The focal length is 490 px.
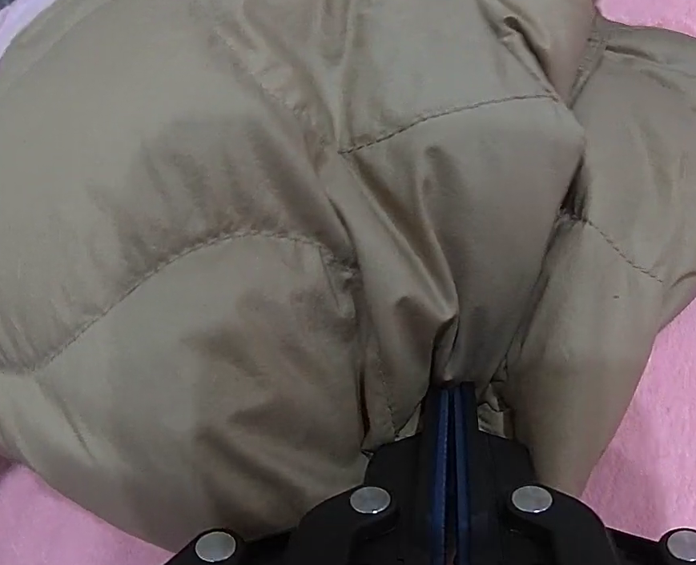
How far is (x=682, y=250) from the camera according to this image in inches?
4.23

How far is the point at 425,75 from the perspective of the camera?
0.315 feet

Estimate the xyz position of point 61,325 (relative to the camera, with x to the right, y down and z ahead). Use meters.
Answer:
(-0.056, 0.008, 0.084)

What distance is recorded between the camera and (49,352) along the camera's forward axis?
0.084 m

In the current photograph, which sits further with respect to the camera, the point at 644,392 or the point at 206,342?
the point at 644,392

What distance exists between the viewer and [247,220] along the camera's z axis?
89 millimetres

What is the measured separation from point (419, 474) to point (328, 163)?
5.9 cm

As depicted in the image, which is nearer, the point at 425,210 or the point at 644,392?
the point at 425,210

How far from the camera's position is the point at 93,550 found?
130 millimetres

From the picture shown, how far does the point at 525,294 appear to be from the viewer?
0.096 m

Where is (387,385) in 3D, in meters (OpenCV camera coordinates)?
(0.007, 0.020, 0.096)

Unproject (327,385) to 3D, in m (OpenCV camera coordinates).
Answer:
(-0.004, 0.019, 0.090)

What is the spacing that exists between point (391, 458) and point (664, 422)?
0.252 ft

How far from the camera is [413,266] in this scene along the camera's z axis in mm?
91

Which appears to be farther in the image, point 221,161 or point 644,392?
point 644,392

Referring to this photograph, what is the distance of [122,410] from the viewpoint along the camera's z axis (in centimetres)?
8.0

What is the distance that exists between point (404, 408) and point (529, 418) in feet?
0.085

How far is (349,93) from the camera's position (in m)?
0.098

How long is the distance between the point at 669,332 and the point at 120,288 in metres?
0.141

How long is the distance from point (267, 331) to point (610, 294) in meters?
0.071

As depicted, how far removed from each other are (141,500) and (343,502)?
41mm
